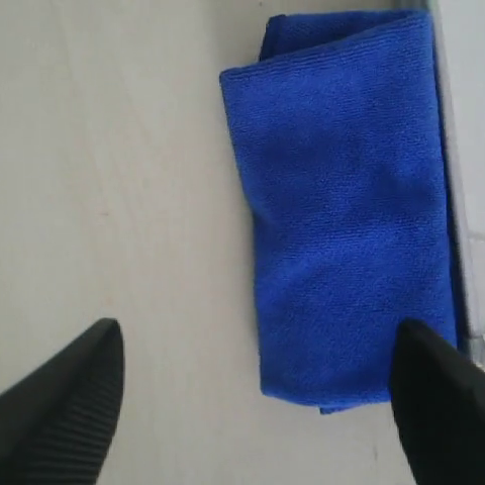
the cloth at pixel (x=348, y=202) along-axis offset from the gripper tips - 8.7 cm
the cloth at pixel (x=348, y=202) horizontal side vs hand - Right
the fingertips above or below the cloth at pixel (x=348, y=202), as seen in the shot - Below
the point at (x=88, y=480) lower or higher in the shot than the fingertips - Lower
